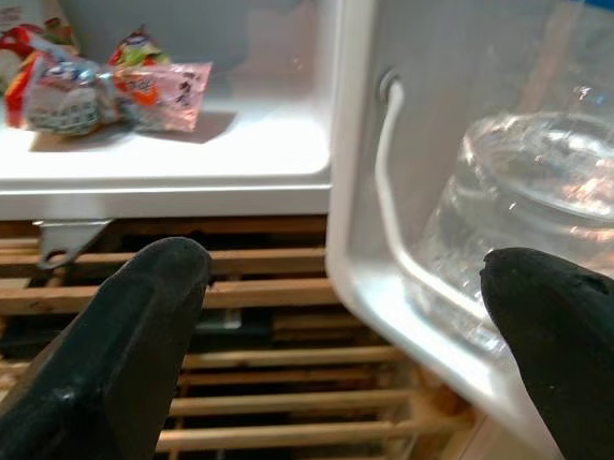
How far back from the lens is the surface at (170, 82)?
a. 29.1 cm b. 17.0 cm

a.

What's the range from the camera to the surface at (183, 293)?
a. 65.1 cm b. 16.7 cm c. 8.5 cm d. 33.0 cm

c.

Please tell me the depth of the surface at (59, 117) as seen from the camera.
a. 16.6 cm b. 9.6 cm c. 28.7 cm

c.

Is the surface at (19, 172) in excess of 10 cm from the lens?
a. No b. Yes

b.

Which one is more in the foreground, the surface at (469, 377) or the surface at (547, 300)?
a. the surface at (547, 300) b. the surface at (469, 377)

a.

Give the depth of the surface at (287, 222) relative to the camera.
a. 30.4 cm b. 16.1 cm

a.

